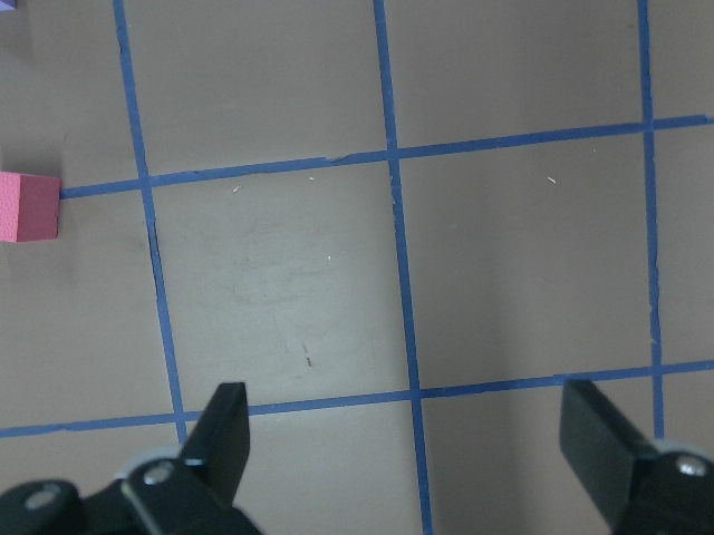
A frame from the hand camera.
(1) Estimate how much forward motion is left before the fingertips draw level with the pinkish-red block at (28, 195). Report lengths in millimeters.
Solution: That'd be 308 millimeters.
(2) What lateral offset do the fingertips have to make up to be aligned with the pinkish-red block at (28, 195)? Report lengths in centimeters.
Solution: Approximately 31.8 centimeters left.
